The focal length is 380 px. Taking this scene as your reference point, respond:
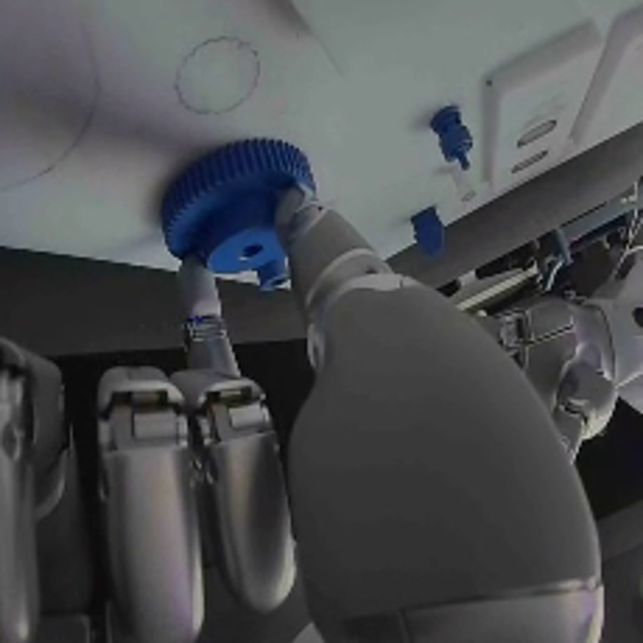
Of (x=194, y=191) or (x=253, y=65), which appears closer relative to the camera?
(x=253, y=65)

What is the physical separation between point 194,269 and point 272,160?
4.7cm

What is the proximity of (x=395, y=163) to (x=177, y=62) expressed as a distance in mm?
120

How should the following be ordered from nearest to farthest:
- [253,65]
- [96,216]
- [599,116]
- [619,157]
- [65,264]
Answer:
[253,65] < [96,216] < [65,264] < [599,116] < [619,157]

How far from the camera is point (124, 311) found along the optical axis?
0.21m

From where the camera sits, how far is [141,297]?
0.663 feet

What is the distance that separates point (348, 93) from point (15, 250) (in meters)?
0.13

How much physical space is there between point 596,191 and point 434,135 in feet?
1.47

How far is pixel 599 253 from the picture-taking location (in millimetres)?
1382

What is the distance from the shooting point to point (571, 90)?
0.469ft

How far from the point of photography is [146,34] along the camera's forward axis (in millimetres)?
67

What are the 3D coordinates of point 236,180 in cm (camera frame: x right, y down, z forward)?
(-2.7, -3.7, 11.6)

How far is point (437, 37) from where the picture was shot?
103 millimetres

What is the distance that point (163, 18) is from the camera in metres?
0.07

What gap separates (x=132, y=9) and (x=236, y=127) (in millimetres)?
49

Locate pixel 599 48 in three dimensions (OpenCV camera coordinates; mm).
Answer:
(116, -90, 115)

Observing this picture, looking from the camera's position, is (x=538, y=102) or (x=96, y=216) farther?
(x=538, y=102)

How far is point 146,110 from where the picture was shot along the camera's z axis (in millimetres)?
86

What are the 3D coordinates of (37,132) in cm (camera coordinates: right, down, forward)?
(-7.0, -3.8, 7.2)

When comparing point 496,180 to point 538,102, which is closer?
point 538,102

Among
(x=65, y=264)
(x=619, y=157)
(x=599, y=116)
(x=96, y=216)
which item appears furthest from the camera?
(x=619, y=157)

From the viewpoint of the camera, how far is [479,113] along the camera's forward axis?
0.510 feet

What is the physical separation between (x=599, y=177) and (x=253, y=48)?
0.47 metres
